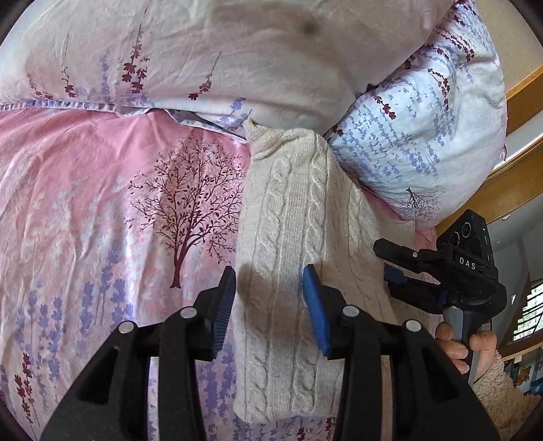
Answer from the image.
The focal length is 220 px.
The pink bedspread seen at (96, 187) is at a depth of 0.122 meters.
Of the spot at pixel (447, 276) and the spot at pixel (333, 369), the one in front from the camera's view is the spot at pixel (333, 369).
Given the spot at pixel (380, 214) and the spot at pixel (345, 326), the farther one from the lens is the spot at pixel (380, 214).
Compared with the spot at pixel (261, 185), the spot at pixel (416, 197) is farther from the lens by 0.142 meters.
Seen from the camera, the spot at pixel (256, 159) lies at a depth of 0.173 meters.
